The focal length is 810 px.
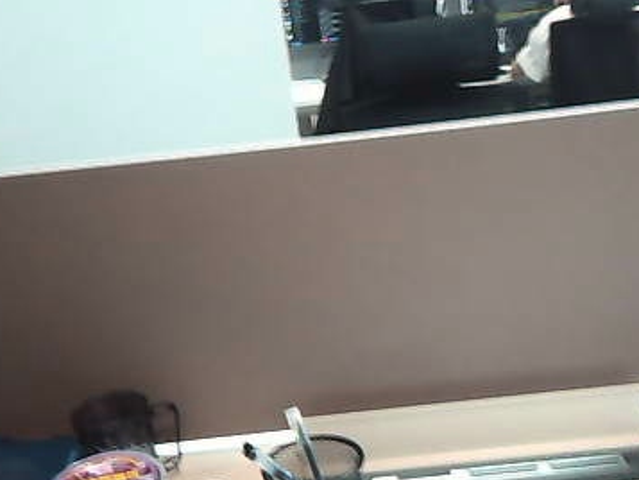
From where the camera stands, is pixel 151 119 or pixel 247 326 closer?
pixel 247 326

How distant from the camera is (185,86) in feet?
7.66

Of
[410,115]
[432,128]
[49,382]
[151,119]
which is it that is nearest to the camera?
[432,128]

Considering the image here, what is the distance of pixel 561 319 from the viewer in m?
0.85

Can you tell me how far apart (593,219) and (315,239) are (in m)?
0.28

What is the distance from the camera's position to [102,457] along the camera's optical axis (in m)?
0.71

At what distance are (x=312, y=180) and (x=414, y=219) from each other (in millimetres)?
109

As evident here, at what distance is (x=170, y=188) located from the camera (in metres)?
0.81

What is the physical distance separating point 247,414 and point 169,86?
1.58 m

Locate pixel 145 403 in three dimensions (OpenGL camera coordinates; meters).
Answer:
(-0.187, -0.177, -0.876)

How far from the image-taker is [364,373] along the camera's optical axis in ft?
2.87

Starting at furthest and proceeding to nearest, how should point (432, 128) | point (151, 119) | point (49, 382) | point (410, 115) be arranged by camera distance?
point (151, 119) > point (410, 115) > point (49, 382) > point (432, 128)

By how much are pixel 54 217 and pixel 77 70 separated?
1.45m

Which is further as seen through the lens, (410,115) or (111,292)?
(410,115)

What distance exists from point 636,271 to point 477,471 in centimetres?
26.6

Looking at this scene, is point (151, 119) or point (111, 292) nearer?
point (111, 292)

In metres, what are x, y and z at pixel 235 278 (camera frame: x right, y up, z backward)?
(-0.087, -0.040, -0.841)

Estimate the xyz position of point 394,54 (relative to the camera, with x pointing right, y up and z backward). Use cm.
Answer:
(18.0, 43.8, -197.7)

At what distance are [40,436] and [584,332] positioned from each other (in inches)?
23.88

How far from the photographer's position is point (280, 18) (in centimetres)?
246.3

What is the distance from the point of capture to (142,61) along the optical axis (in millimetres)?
2252

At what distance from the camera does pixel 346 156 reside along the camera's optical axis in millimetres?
799

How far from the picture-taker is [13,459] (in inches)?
30.97
